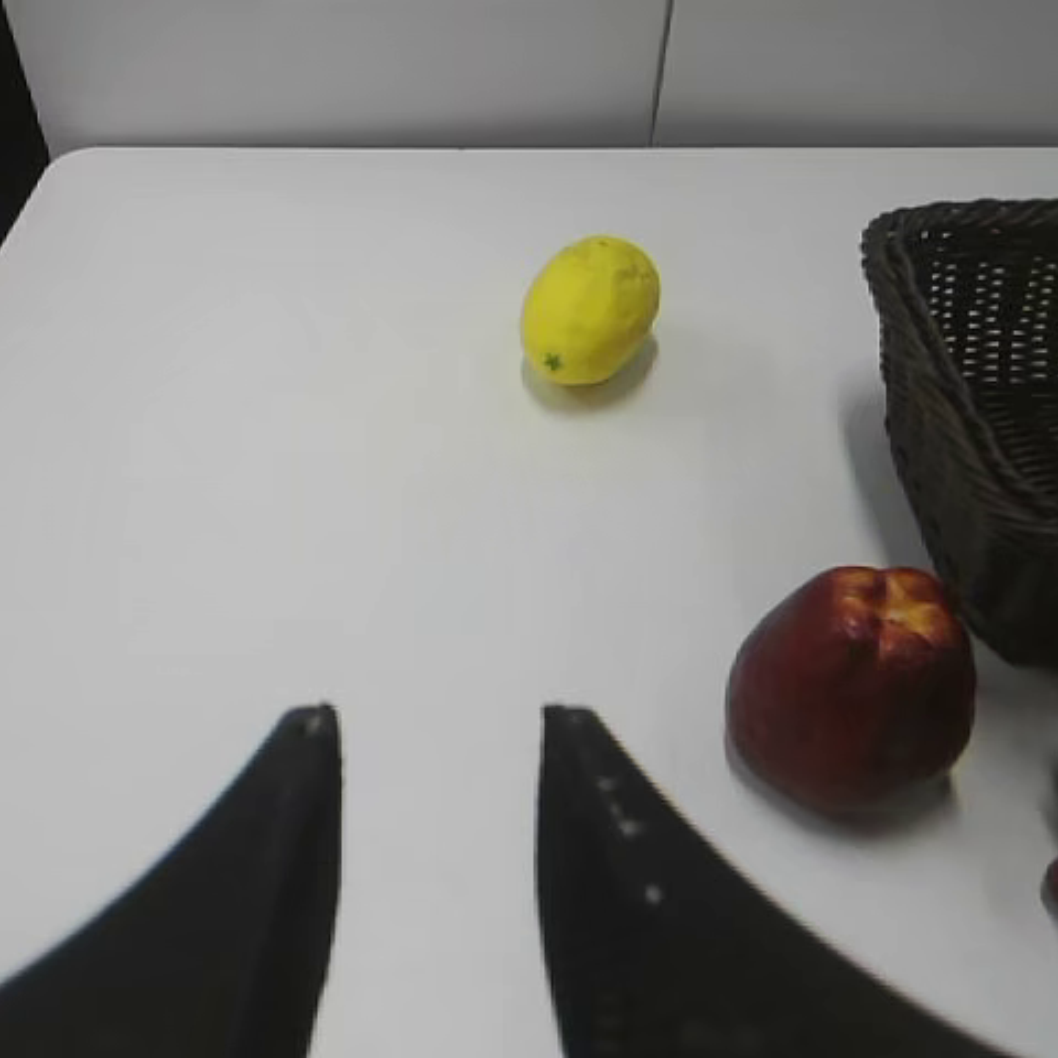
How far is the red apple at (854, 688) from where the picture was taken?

31.7 centimeters

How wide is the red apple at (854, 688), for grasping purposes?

8.1 centimeters

